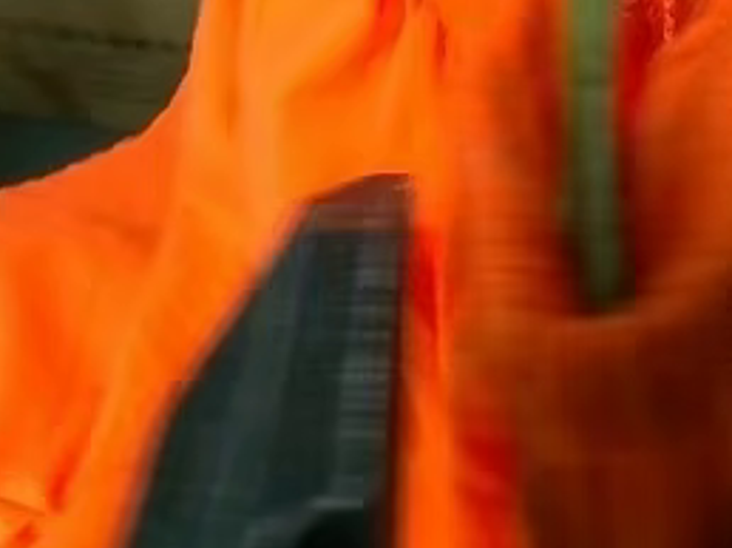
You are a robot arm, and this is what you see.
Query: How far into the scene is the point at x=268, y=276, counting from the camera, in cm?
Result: 7.9 cm.
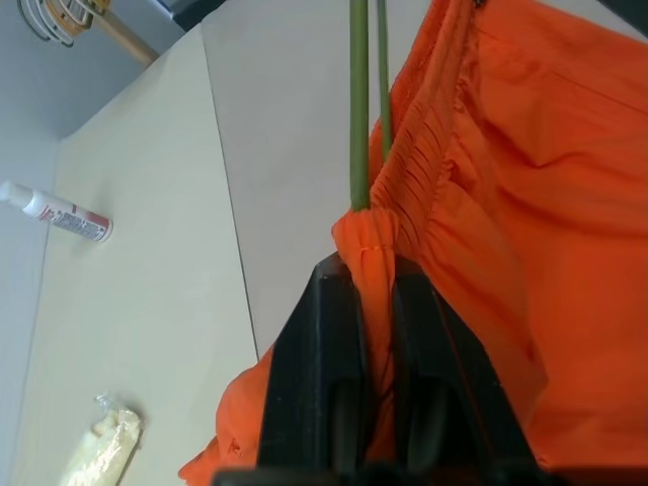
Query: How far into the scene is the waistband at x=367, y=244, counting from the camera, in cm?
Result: 7.7 cm.
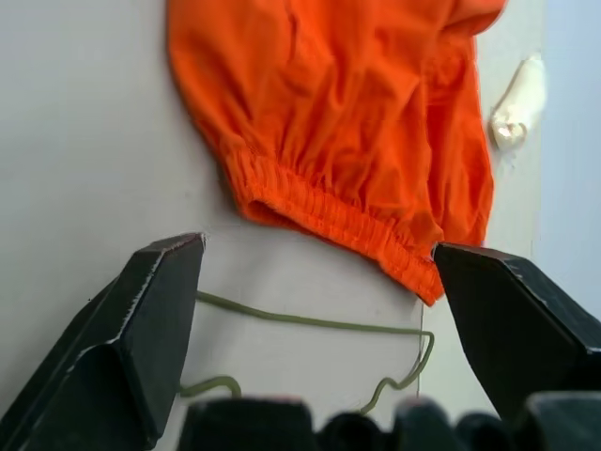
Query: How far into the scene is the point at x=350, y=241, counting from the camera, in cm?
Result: 21.5 cm.
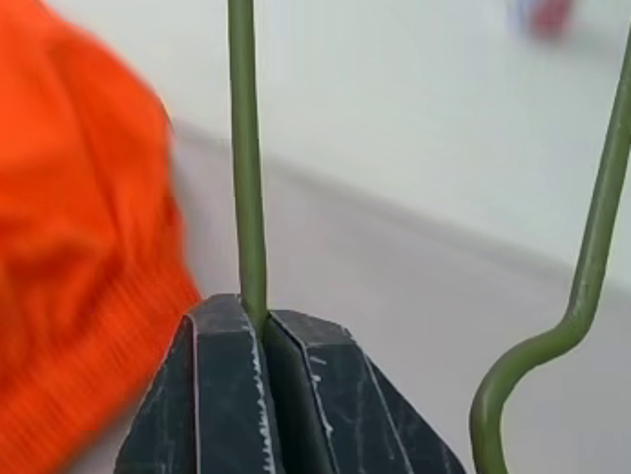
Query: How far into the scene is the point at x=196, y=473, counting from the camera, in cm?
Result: 6.1 cm.
